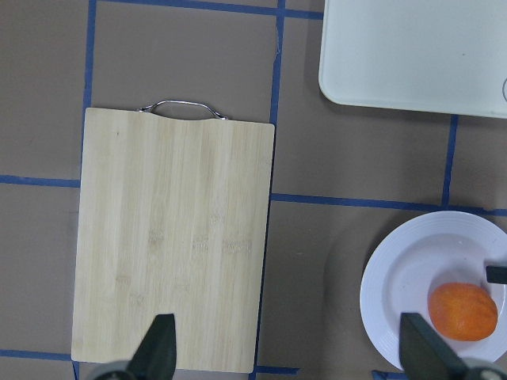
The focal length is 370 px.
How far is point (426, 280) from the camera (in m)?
0.496
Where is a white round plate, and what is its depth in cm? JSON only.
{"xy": [440, 247], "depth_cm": 48.6}
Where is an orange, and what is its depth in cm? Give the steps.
Pixel: (463, 313)
Opposite edges: (463, 283), (463, 340)
Size in the image = 340 - 283 = 57 px
True size ≈ 6.9 cm
Depth = focal length · true size / size in the image = 370 · 6.9 / 57 = 44.8 cm
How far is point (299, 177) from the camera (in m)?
0.488
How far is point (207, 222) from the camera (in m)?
0.475
